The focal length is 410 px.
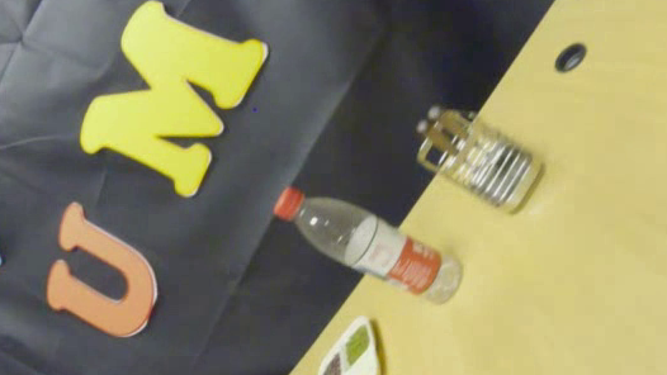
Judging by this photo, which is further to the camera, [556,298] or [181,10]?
[181,10]

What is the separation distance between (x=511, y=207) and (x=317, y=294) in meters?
0.553

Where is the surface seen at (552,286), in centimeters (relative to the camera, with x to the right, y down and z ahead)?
(19.4, 9.8, 31.6)

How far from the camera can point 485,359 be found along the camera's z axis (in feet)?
1.122

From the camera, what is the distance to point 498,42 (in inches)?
28.91

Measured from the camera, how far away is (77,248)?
80.8 centimetres

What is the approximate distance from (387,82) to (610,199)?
0.530 metres

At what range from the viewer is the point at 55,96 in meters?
0.715

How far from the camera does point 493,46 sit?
73.7cm

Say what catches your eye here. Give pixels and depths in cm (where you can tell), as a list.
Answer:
- wooden table [657, 98]: 28.7 cm
- clear ribbed glass container [479, 157]

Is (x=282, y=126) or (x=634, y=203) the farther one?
(x=282, y=126)

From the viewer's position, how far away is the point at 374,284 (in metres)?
0.707

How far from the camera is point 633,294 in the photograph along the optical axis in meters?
0.227

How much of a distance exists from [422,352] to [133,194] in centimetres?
66.4

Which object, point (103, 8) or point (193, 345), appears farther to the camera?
point (193, 345)

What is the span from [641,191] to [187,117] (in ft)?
2.438

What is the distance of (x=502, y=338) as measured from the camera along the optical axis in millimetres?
336

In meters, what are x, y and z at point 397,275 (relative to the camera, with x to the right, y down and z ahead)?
(0.068, 0.108, 0.426)
